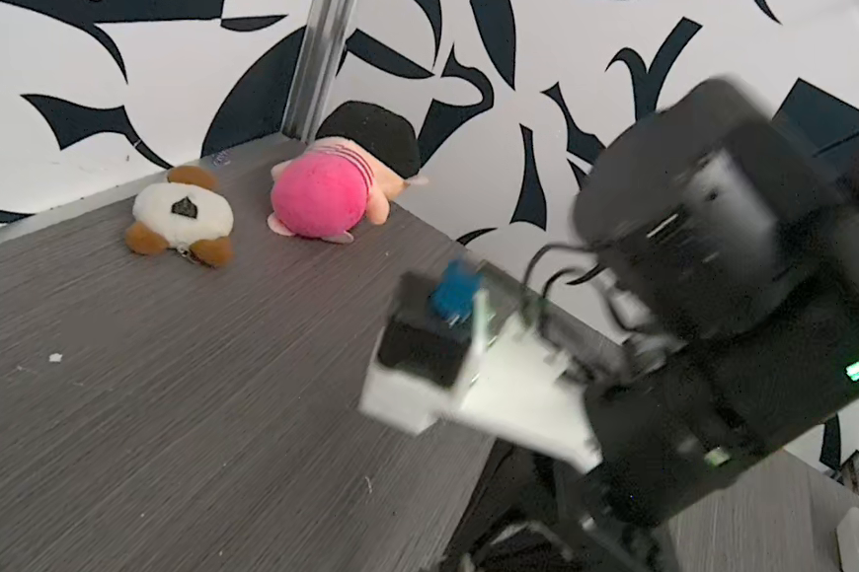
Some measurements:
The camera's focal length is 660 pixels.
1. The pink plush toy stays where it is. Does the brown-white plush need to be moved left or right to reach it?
right
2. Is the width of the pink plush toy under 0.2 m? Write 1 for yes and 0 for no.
1
